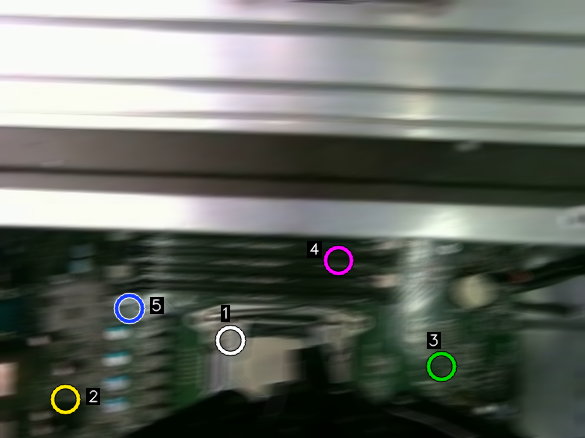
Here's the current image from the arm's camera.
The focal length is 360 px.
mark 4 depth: 212 millimetres
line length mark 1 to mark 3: 125 millimetres
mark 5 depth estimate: 213 millimetres
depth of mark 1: 207 millimetres
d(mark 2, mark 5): 66 millimetres
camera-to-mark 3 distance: 214 millimetres
